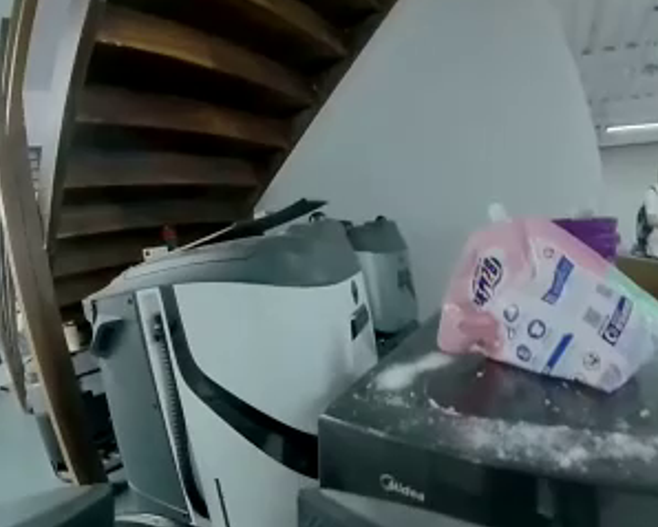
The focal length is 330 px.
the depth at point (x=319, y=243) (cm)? Approx. 67.9 cm
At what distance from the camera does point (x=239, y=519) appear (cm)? Approx. 55.0 cm
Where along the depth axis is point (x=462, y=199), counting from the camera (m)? Approx. 1.554 m
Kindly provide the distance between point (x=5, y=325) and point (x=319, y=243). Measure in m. Approx. 2.973 m
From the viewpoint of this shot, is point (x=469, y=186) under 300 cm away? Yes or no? Yes
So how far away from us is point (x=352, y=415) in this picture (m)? Approx. 0.332 m
